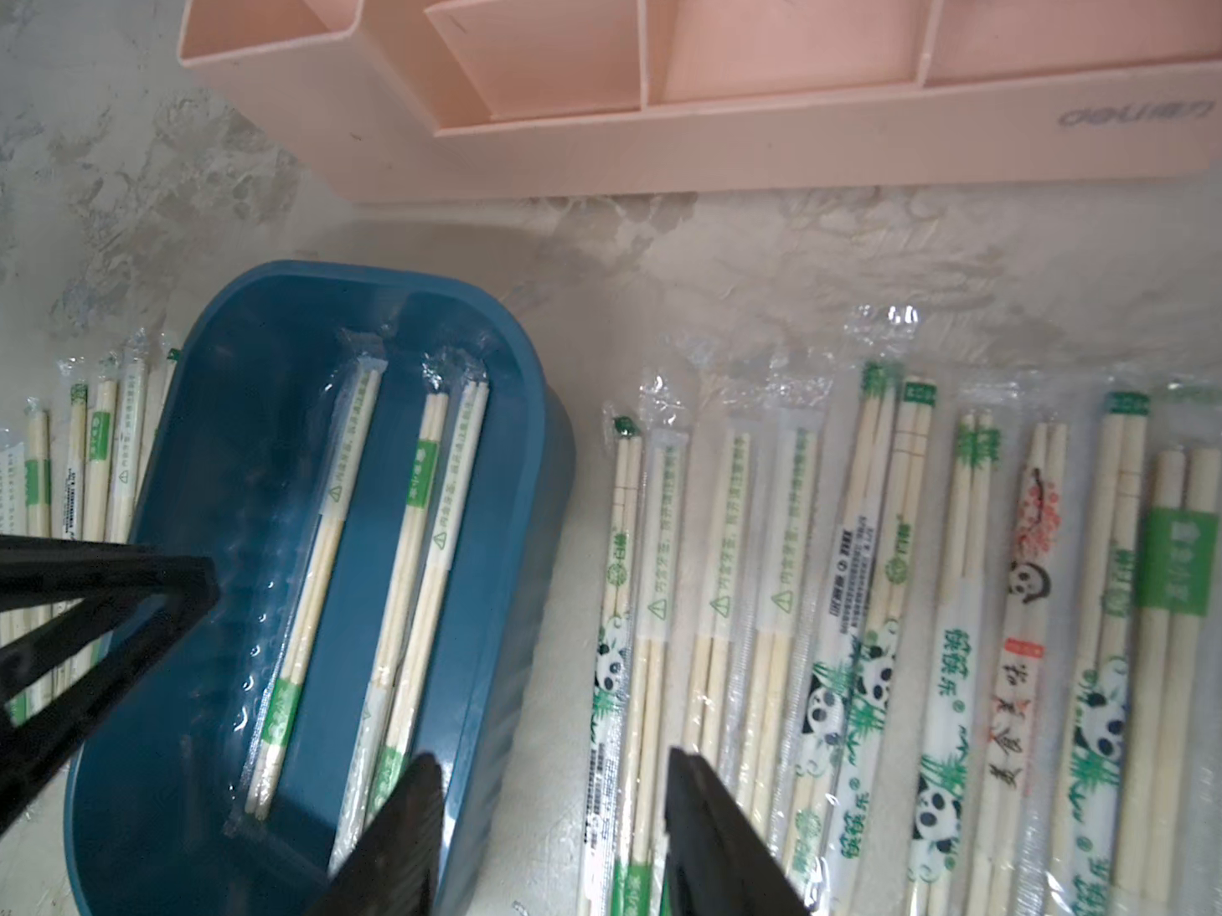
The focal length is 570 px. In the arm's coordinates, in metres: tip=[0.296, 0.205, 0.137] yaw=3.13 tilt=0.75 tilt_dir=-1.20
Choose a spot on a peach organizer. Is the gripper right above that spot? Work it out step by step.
Peach organizer: at (806, 146)
Going straight down, the gripper lands at: (666, 705)
Offset right in the picture ≈ 0.058 m
Offset up in the picture ≈ 0.170 m
Picture right, in the arm's axes = (cos(yaw), sin(yaw)) = (cos(3.13), sin(3.13)) = (-1.000, 0.012)
Picture up, in the arm's axes = (-sin(yaw), cos(yaw)) = (-0.012, -1.000)
Move = offset right · picture right + offset up · picture up = 0.058 · (-1.000, 0.012) + 0.170 · (-0.012, -1.000) = (-0.060, -0.169) m
New position = tip + move = (0.296, 0.205) + (-0.060, -0.169) = (0.236, 0.036) m
Distance to move = √((-0.060)² + (-0.169)²) = 0.179 m
Lined up (within 0.02 m)? 0.179 ≥ 0.02, so no
